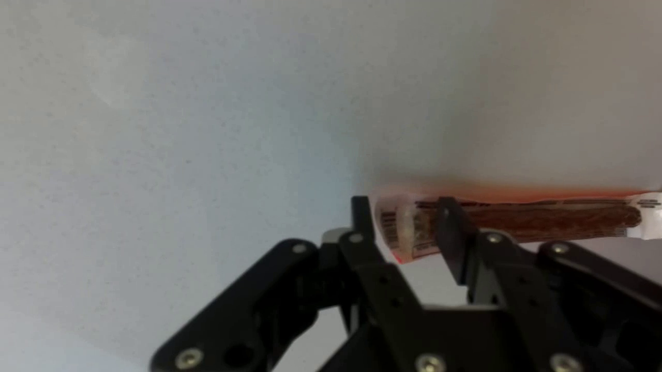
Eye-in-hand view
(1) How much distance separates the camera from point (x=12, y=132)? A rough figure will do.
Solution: Roughly 118 mm from the viewpoint.
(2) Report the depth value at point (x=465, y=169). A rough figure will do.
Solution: Maybe 197 mm.
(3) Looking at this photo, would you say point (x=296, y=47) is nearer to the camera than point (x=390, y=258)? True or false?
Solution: true
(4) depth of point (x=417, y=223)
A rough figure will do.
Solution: Approximately 181 mm.
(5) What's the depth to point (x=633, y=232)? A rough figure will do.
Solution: 271 mm, roughly.
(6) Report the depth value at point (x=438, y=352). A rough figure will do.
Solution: Estimated at 72 mm.
